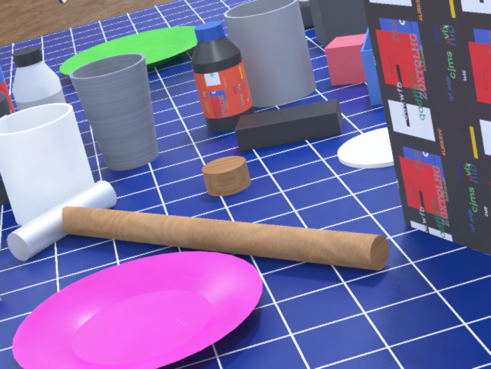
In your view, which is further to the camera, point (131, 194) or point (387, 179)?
point (131, 194)

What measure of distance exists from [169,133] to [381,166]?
31.1 centimetres

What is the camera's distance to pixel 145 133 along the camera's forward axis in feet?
3.61

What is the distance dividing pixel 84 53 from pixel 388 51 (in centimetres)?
89.9

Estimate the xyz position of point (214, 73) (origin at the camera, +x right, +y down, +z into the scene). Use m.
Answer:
(-0.032, -0.114, 1.130)

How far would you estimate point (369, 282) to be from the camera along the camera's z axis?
0.76 metres

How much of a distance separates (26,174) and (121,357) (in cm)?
31.0

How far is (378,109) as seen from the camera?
1.11m

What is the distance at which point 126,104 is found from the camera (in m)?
1.08

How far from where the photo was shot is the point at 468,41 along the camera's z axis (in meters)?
0.69

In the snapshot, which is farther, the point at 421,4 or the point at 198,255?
the point at 198,255

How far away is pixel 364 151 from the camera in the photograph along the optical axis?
990 millimetres

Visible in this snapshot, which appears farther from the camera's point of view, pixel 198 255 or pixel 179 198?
pixel 179 198

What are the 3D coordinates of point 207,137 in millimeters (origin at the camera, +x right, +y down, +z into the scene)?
(-40, -49, 1148)

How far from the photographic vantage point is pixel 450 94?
0.73 metres

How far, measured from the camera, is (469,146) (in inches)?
28.79

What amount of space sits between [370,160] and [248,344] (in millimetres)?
300
